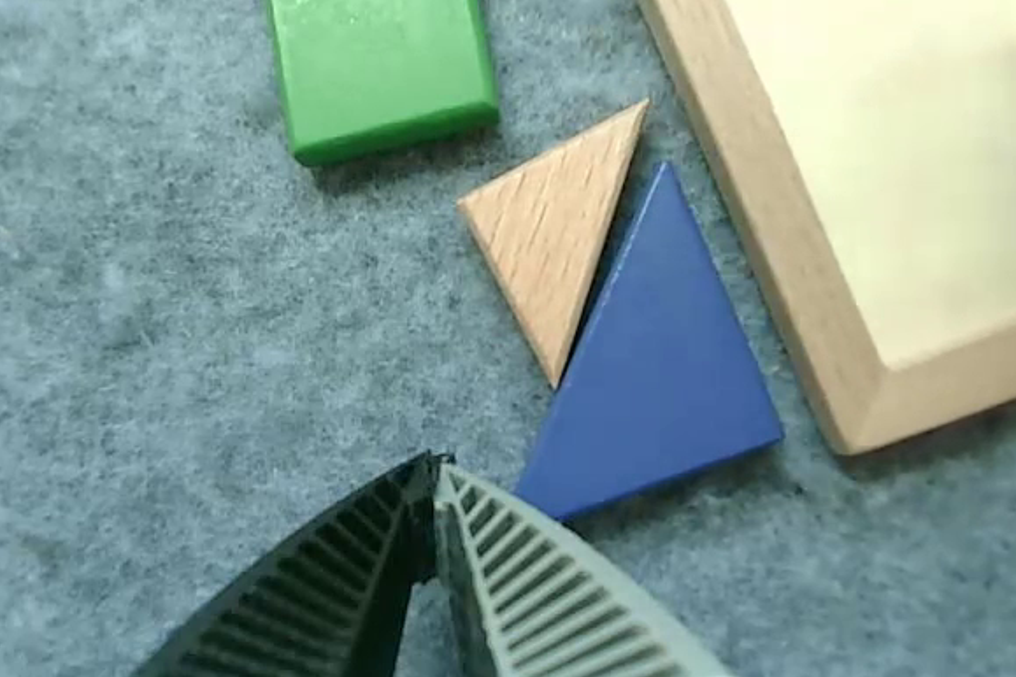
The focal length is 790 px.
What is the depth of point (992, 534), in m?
0.12
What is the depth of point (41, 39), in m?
0.14
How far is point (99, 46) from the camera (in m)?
0.14
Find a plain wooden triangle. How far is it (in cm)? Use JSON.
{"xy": [560, 230], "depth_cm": 12.4}
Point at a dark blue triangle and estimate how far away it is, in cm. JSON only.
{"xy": [657, 370], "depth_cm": 12.0}
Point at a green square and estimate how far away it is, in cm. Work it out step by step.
Location: (379, 44)
Endpoints: (275, 60), (484, 26)
Size in pixels = √((484 - 275)² + (60 - 26)²) = 212 px
Physical size ≈ 3.5 cm
Depth = focal length × physical size / size in pixels = 790 × 3.5 / 212 = 13.0 cm
